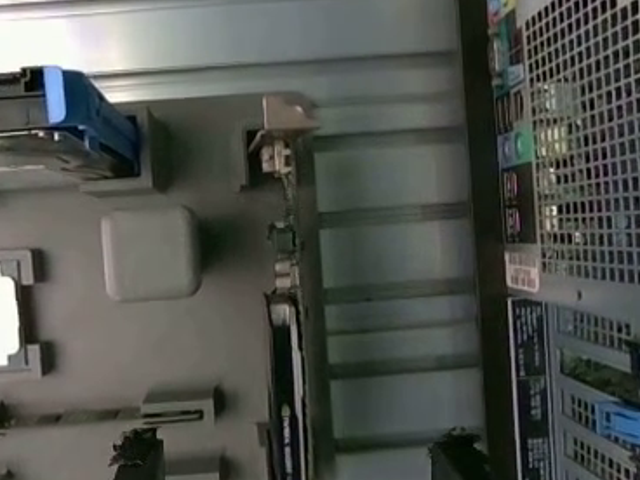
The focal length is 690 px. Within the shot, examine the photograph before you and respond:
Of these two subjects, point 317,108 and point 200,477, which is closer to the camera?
point 200,477

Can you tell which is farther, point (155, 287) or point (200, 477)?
point (200, 477)

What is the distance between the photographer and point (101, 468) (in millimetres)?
339

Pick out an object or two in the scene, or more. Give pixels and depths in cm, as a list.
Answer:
- tray (77, 350): 33.9 cm

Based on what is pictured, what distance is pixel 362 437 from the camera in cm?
36.2

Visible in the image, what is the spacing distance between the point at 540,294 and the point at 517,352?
0.048 m

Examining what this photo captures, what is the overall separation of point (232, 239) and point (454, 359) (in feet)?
0.434

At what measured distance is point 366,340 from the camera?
14.24 inches

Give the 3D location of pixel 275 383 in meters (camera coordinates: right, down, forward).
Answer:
(-0.018, 0.058, 0.278)

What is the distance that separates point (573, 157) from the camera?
0.280m

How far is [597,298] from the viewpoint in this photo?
0.872ft

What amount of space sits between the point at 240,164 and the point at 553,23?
0.143 m

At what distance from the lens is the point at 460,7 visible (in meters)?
0.348

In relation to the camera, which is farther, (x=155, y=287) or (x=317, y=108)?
(x=317, y=108)

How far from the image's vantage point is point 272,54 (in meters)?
0.354

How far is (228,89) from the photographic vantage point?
35.3 cm

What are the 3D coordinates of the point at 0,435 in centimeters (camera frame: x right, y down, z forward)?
(-15.3, 9.4, 31.4)

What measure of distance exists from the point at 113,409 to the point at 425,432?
162mm
